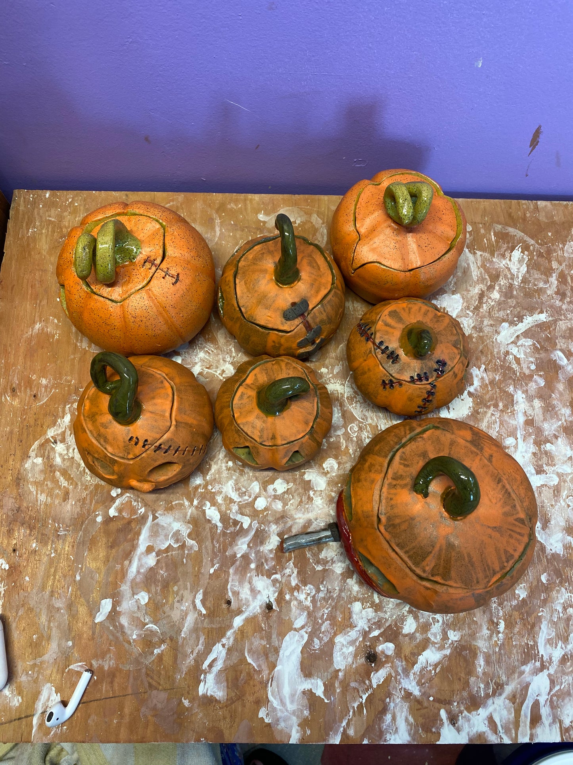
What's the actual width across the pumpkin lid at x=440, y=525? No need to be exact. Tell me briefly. The pumpkin lid at x=440, y=525: about 8 centimeters.
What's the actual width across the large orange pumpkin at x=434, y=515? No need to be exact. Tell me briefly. About 10 centimeters, judging by the image.
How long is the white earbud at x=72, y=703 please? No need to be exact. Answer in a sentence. I'd say 4 centimeters.
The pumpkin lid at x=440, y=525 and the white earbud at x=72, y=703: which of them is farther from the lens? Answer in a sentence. The white earbud lies farther out.
